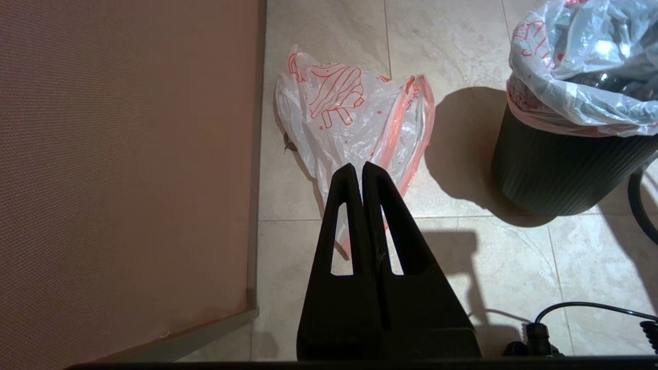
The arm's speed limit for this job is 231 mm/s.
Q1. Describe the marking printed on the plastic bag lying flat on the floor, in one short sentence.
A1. It has a red line drawing printed on white, translucent plastic.

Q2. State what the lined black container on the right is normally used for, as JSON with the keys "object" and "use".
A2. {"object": "trash bin", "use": "holding waste until it is thrown away"}

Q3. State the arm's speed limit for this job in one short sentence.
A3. The arm's speed limit is 231 mm/s.

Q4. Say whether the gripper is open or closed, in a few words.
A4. Closed, or very nearly so.

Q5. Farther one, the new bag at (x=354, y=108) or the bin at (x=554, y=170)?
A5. The new bag.

